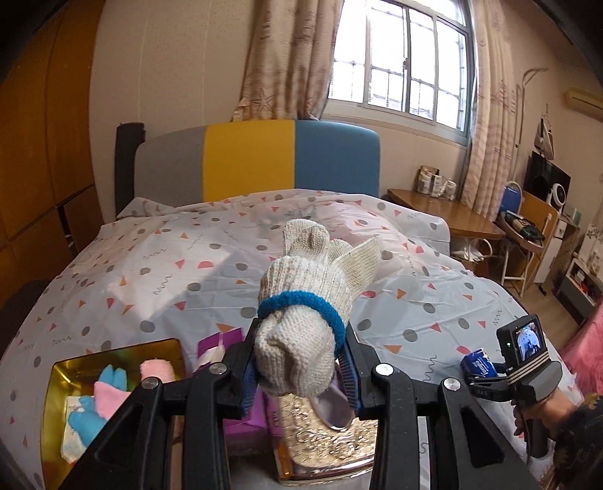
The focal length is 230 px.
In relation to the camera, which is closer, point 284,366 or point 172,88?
point 284,366

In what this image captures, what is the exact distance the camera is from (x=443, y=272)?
22.24 inches

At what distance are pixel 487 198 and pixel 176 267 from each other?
1.63m

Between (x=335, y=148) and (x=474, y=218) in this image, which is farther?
(x=474, y=218)

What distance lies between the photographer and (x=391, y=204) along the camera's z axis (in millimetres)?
764

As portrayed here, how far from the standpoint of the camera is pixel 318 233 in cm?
12.4

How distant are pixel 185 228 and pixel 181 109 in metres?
0.78

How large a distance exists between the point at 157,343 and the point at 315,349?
0.986ft

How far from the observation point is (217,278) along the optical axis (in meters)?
0.50

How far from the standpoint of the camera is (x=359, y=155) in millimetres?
886

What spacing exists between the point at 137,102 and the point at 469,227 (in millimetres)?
1804

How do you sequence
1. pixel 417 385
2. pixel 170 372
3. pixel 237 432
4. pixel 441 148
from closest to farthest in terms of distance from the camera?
1. pixel 417 385
2. pixel 237 432
3. pixel 170 372
4. pixel 441 148

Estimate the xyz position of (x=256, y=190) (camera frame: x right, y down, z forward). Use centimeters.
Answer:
(-17.3, -29.4, 89.0)

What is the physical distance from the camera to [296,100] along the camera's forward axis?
2.824ft

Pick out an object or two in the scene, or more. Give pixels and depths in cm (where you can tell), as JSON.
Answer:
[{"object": "blue cuff band", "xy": [301, 297]}, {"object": "purple tissue box", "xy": [250, 431], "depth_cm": 14.9}, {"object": "pink rolled cloth", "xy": [156, 371], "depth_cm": 24.7}, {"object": "gold embossed lid", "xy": [328, 445], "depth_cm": 15.1}, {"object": "open gold tin", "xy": [113, 349]}]

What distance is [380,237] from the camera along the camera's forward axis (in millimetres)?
573

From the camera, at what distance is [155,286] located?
1.422 ft

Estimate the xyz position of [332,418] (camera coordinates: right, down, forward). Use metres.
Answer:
(0.030, 0.141, 0.173)
